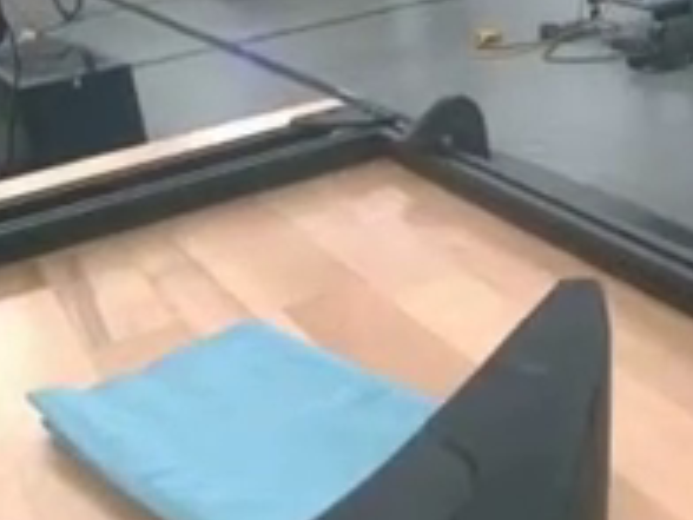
### What's the depth to the spot at (348, 408)?
About 48.7 centimetres.

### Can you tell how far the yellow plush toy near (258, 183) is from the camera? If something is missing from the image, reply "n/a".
n/a

### Checking: how far is the teal cloth near (235, 429) from my camera right now? If something is missing from the image, reply "n/a".
Looks like 48.7 centimetres.

### camera to the spot at (281, 129) distance pls
Close to 86.1 centimetres.

